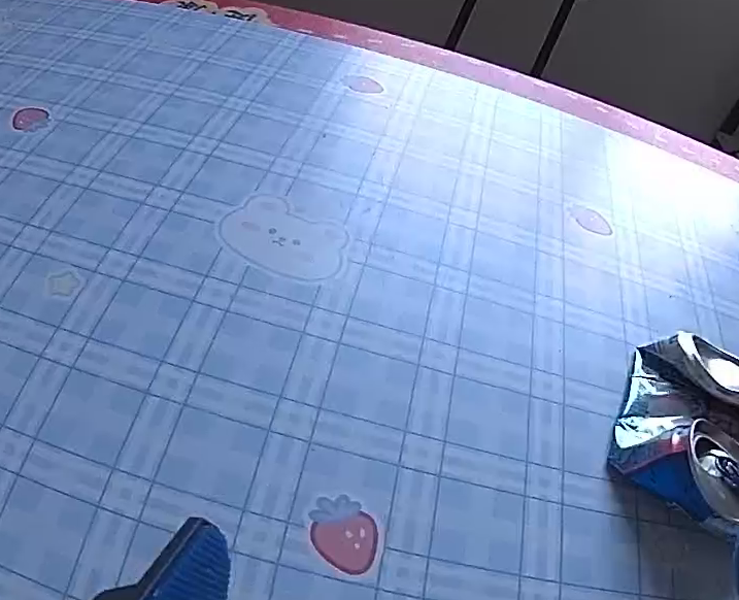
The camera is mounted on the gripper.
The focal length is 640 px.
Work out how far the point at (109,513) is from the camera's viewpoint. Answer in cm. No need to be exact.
20
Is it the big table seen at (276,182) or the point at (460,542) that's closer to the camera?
point at (460,542)
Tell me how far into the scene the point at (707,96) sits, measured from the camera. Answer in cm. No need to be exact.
127
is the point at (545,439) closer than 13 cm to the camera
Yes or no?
no
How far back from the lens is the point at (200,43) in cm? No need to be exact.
43
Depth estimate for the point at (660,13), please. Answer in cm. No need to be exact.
115
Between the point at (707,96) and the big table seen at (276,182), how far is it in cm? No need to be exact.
131
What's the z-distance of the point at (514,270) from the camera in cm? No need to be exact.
33
